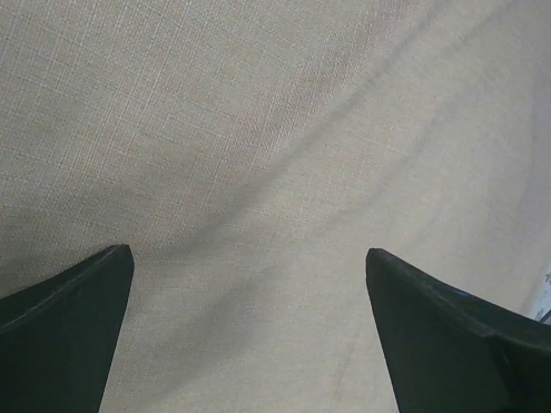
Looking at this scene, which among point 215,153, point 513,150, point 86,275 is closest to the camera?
point 86,275

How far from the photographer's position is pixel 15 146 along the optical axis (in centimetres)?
11.8

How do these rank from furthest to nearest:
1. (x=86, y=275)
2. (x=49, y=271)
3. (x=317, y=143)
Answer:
(x=317, y=143) > (x=49, y=271) > (x=86, y=275)

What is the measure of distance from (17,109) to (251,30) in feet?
0.269

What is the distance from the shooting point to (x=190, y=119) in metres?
0.150

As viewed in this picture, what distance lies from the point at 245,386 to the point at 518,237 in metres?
0.259

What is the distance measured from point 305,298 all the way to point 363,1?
136mm

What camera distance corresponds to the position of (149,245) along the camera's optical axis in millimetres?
154

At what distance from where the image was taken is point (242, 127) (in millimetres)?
164

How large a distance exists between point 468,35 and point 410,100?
0.177ft

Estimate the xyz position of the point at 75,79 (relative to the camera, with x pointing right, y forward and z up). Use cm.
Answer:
(-5.9, 12.4, 3.7)

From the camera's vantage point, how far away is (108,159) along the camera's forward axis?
13.6 cm

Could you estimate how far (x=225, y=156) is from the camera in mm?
163

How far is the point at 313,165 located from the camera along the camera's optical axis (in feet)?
0.631

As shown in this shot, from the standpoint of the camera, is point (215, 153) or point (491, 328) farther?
point (215, 153)

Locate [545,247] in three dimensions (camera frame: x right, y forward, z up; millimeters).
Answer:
(239, 396, -36)

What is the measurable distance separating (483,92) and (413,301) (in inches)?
7.75

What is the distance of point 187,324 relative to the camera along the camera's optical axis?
174 millimetres

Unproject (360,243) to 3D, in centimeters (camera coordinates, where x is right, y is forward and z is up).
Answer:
(4.3, 22.8, -1.9)

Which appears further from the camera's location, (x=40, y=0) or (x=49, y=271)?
(x=49, y=271)

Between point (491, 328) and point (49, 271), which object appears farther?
point (49, 271)

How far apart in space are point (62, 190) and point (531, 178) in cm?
33.1

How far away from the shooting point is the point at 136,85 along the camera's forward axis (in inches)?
5.32
